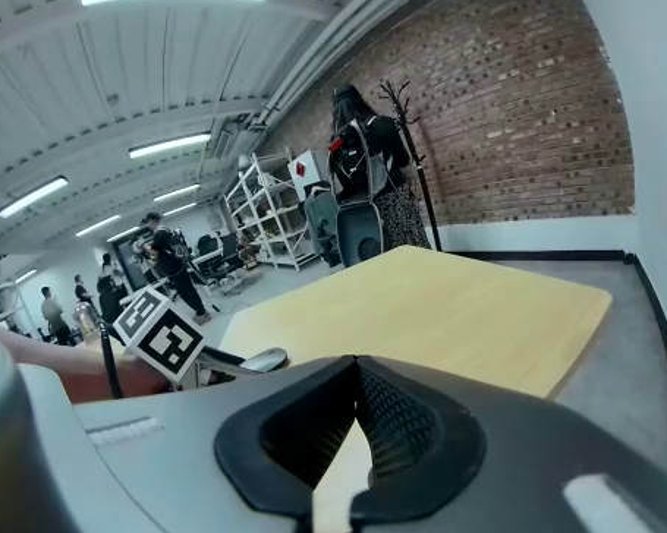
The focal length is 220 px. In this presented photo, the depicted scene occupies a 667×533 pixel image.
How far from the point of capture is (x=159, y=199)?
419.2 cm

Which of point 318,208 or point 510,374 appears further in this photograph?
point 318,208

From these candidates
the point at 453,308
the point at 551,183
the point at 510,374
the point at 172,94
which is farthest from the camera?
the point at 172,94

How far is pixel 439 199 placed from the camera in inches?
75.70

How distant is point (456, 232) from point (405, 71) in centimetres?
162.8

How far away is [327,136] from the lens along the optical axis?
8.641 ft

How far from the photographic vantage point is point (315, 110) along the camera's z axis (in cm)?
257.3

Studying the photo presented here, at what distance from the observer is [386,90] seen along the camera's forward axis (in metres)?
1.482

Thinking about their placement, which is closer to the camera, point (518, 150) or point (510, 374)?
point (510, 374)

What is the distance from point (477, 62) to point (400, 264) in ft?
6.090

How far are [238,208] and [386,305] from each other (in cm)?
449.6

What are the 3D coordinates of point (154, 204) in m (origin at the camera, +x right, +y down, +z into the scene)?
(-4.089, -1.321, 4.269)

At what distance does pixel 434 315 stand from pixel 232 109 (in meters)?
3.706

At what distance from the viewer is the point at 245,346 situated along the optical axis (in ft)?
1.480

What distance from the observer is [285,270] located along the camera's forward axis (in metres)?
3.970

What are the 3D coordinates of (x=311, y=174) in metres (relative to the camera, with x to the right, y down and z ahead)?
(-0.250, -0.987, 2.285)

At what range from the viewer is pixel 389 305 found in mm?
413

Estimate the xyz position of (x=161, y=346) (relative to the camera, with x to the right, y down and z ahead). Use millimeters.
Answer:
(-181, 86, 203)

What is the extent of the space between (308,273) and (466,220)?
2.295 m

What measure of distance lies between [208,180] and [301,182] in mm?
3591

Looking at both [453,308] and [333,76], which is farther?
[333,76]

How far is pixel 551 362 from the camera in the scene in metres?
0.163

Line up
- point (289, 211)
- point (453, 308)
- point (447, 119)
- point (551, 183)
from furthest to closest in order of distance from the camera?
point (289, 211) → point (447, 119) → point (551, 183) → point (453, 308)
